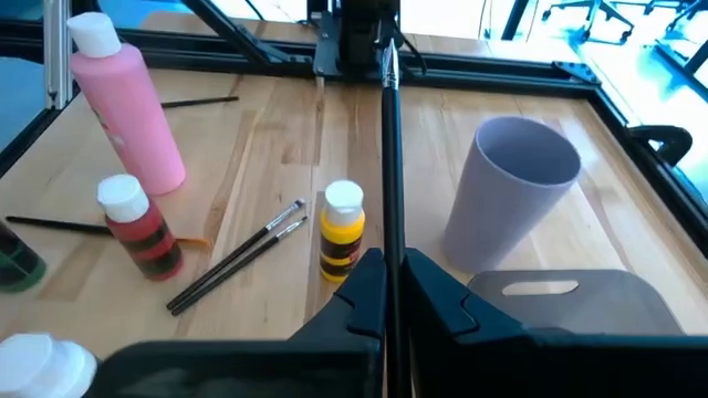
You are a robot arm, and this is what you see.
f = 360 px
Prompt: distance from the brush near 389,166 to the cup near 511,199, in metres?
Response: Roughly 0.166 m

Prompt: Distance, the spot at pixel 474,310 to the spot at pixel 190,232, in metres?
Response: Roughly 0.325 m

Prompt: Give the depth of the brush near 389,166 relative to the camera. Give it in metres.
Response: Roughly 0.111 m

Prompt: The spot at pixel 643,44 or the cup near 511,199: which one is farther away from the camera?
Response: The spot at pixel 643,44

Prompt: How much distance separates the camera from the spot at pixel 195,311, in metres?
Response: Roughly 0.287 m

